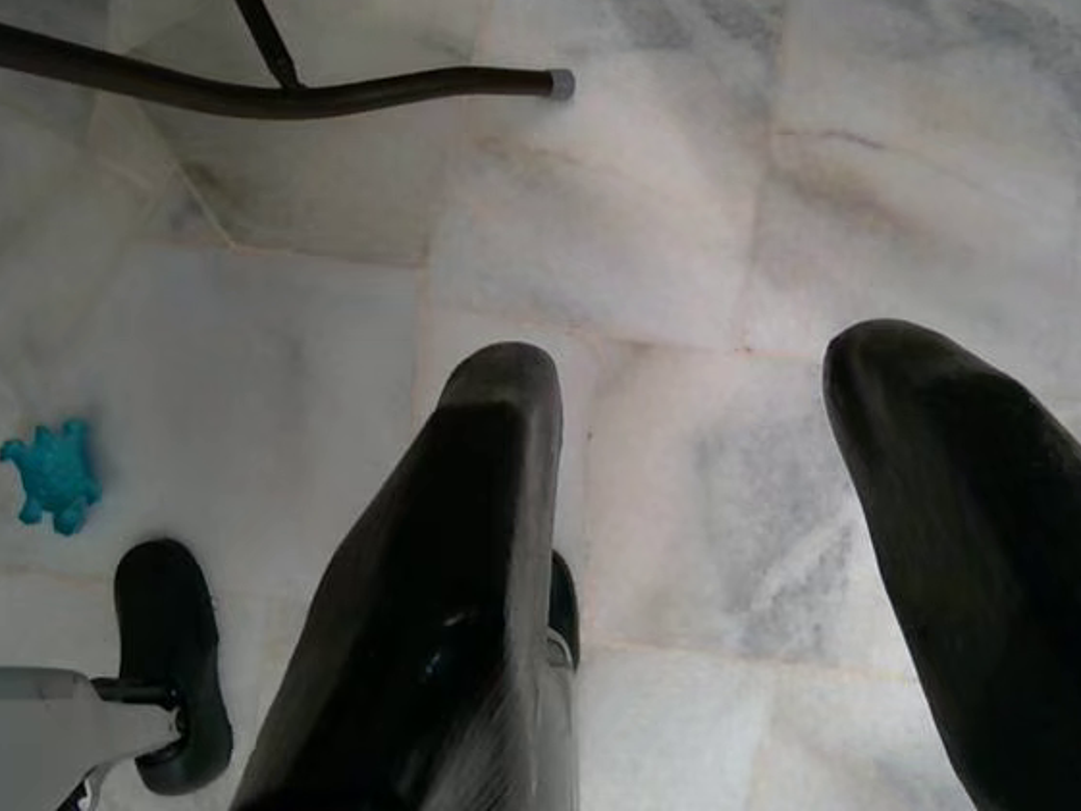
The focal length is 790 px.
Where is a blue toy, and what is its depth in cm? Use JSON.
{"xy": [52, 472], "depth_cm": 62.6}
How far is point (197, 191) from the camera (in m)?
0.672
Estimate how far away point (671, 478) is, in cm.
66.0
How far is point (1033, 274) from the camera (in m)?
0.694
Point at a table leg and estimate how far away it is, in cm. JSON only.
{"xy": [268, 97], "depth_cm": 51.9}
